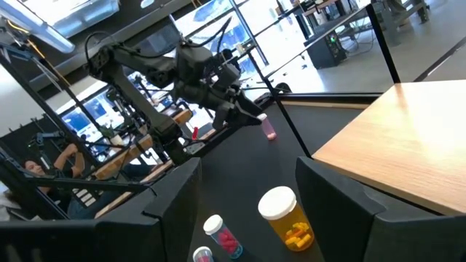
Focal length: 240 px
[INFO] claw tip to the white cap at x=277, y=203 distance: 170 millimetres
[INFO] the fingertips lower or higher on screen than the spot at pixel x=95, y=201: higher
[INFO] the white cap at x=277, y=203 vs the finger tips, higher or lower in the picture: lower
